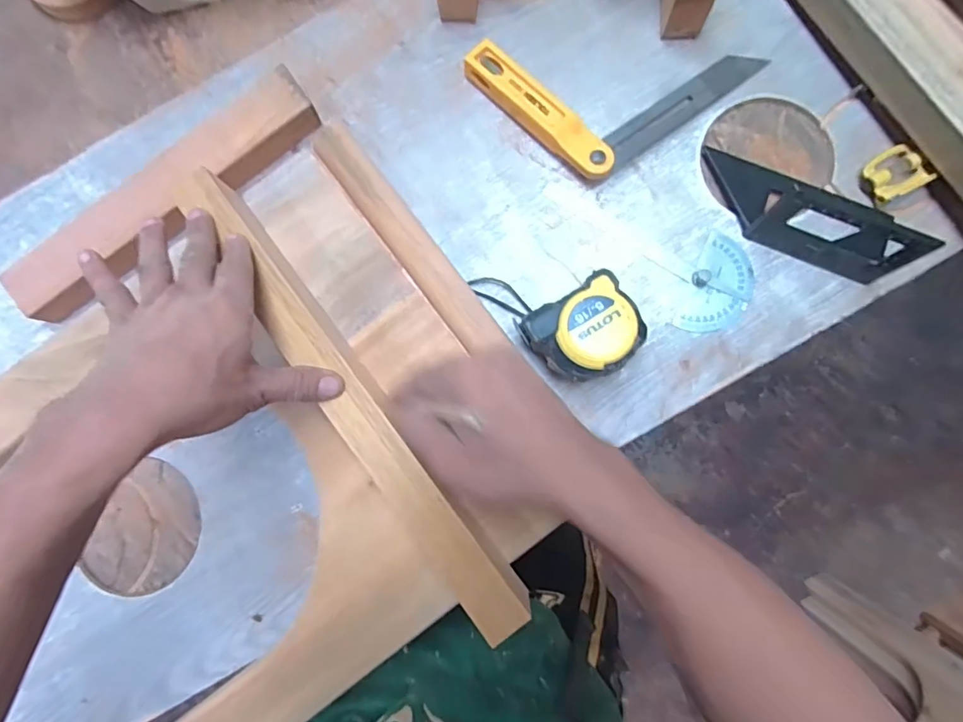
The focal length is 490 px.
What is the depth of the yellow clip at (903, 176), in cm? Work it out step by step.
Endpoints: (863, 193), (921, 156)
Physical size ≈ 5.8 cm
Apparent size = √((921 − 863)² + (193 − 156)²) = 69 px
Distance from the camera = focal length × physical size ÷ apparent size = 490 × 5.8 ÷ 69 = 41.2 cm
